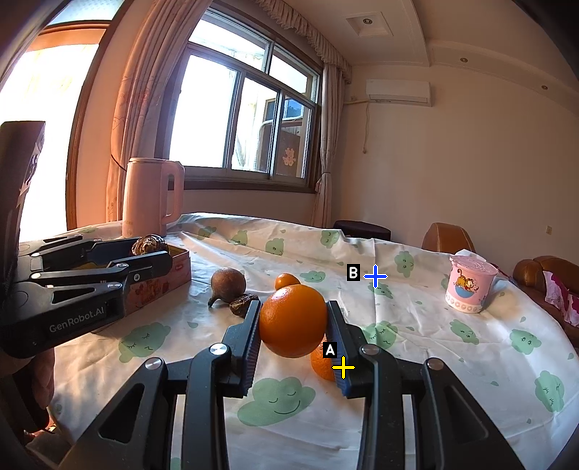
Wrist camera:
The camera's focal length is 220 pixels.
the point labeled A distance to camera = 7.1cm.
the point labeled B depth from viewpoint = 42.3cm.
